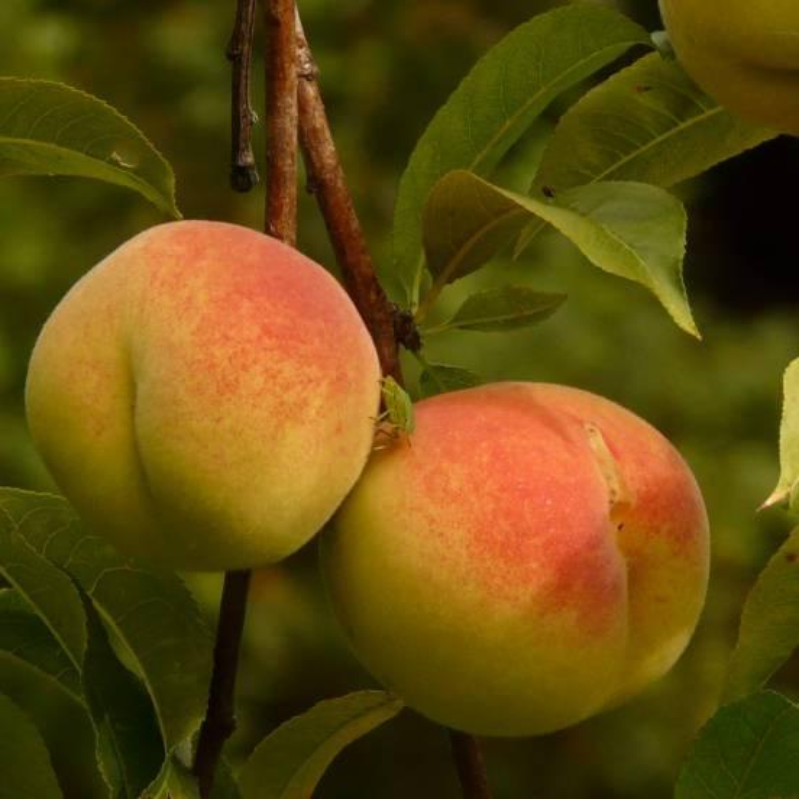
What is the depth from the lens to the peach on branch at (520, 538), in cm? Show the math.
Edge pixels: (328, 560), (709, 560)
Physical span across the view ≈ 6.9 cm
Span in the image = 709 − 328 = 381 px
Focal length ≈ 6510 px
Distance from the camera = focal length × physical span / span in the image = 6510 × 6.9 / 381 = 117.9 cm
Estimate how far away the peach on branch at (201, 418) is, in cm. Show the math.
Edge pixels: (24, 396), (379, 396)
Physical span across the view ≈ 6.4 cm
Span in the image = 379 − 24 = 355 px
Distance from the camera = focal length × physical span / span in the image = 6510 × 6.4 / 355 = 117.4 cm
